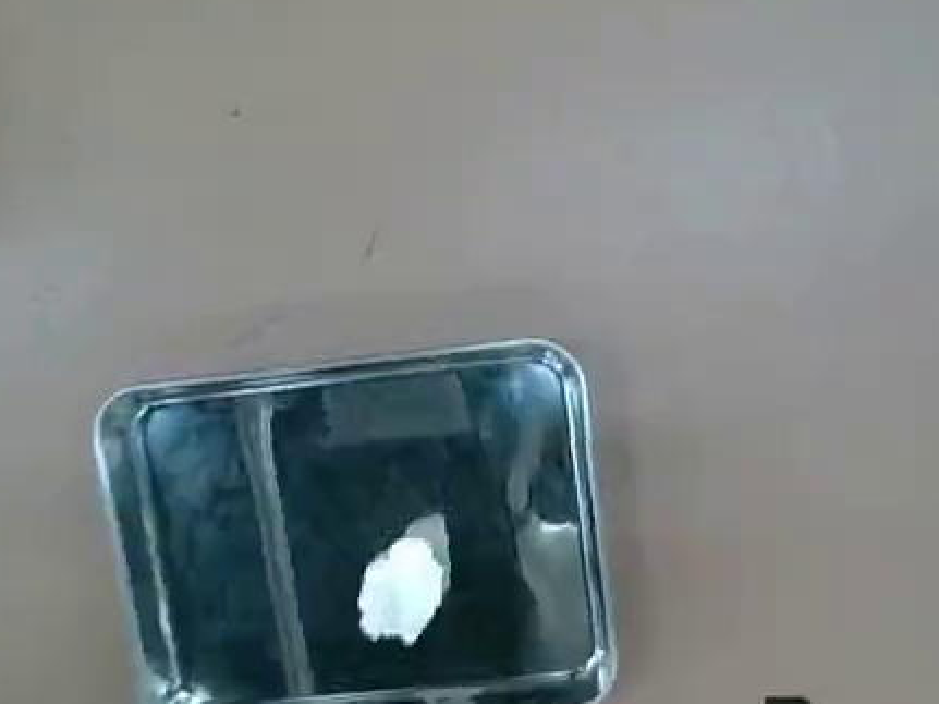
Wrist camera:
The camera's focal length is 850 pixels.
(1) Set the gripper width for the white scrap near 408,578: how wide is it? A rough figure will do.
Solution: I'd estimate 5 cm.
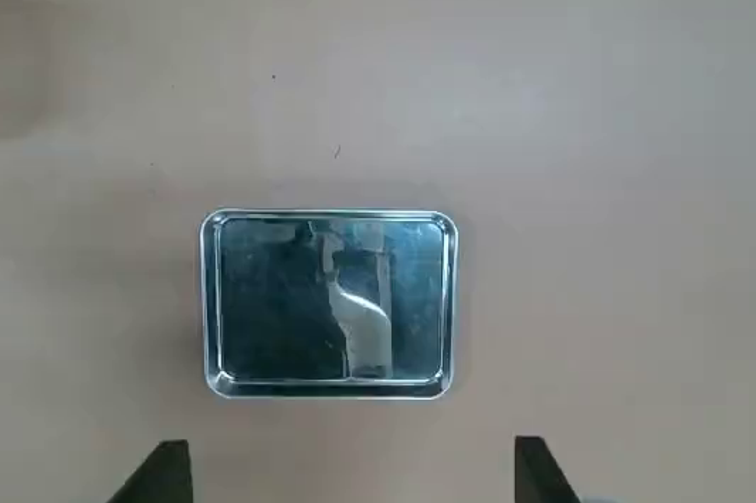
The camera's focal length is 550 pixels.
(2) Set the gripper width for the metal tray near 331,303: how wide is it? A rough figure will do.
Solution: I'd estimate 27 cm.
